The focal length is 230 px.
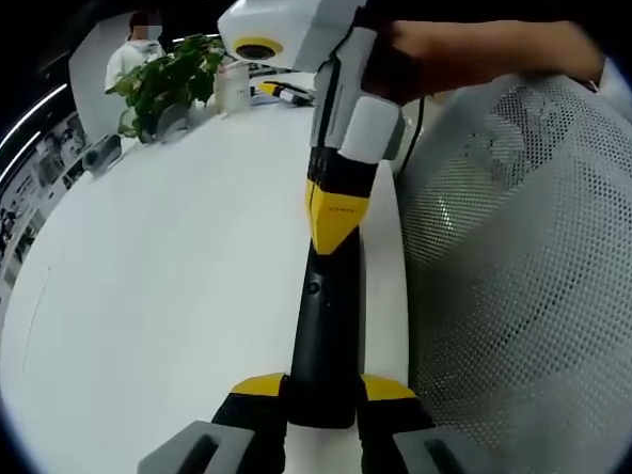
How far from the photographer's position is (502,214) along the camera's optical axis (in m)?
0.109

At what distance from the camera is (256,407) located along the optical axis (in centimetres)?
6.7

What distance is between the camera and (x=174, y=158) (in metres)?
0.336

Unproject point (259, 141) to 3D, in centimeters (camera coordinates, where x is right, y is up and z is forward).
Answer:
(-9.0, 15.4, 33.1)

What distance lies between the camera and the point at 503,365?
0.076m

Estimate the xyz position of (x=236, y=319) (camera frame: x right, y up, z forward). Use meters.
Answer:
(-0.056, -0.056, 0.143)

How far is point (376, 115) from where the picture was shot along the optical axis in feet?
0.268

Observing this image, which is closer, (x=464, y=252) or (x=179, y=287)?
(x=464, y=252)

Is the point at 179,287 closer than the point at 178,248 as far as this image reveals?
Yes

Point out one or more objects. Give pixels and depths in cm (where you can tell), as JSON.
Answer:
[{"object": "jar", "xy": [231, 84], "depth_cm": 42.5}, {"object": "white table", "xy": [163, 266], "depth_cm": 17.6}, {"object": "potted plant", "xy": [169, 79]}, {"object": "small round button", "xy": [313, 288], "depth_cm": 13.8}, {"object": "person", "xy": [131, 52]}, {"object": "white mesh chair", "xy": [526, 287]}]

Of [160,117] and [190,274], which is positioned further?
[160,117]

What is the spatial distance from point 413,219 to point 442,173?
0.051m

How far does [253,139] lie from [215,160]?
0.078 meters

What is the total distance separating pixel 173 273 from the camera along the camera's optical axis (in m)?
0.170

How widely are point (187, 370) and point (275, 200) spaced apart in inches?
6.86

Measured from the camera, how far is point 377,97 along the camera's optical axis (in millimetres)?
79

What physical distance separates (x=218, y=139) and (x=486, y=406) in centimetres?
49.0

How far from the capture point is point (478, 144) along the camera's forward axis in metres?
0.132
